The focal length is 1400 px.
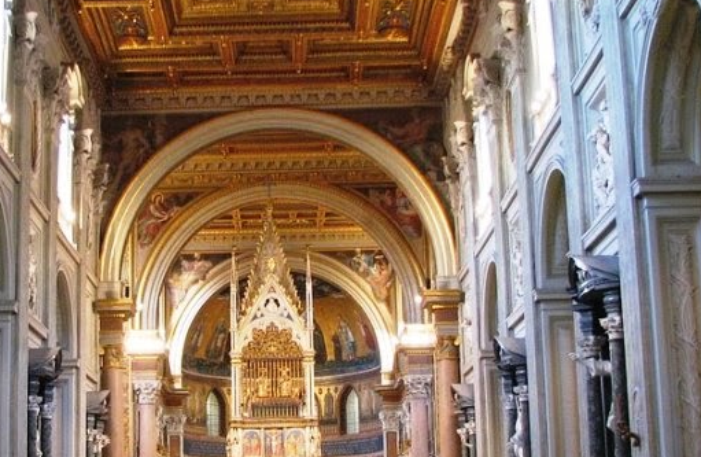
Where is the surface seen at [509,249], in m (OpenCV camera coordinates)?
(2.92, 0.38, 26.11)

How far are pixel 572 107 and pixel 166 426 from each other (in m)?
30.2

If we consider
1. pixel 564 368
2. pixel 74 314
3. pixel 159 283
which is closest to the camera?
pixel 564 368

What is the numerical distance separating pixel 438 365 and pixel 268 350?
48.9ft

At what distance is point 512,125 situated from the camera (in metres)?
25.3

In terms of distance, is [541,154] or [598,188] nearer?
[598,188]

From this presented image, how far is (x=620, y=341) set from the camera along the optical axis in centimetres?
1696

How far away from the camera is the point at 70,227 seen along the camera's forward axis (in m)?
28.5

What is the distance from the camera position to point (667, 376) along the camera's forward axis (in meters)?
15.7

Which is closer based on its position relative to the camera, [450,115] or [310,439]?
[450,115]

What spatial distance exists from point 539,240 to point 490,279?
6.15 metres

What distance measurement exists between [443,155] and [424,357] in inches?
302

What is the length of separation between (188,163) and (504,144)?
44.5ft

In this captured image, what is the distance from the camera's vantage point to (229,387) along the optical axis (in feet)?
169

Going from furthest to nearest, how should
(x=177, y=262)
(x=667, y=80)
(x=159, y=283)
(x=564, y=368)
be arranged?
(x=177, y=262) → (x=159, y=283) → (x=564, y=368) → (x=667, y=80)

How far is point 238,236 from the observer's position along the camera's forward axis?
4701 centimetres

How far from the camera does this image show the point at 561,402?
875 inches

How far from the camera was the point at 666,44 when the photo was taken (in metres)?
15.7

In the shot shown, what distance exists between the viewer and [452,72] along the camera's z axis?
102 feet

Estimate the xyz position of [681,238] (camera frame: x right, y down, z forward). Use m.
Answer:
(3.69, 0.11, 16.02)

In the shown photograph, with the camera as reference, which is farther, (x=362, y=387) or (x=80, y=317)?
(x=362, y=387)

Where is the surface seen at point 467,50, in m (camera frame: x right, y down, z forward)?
(2.41, -3.70, 29.31)

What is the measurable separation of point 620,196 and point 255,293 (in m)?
30.2
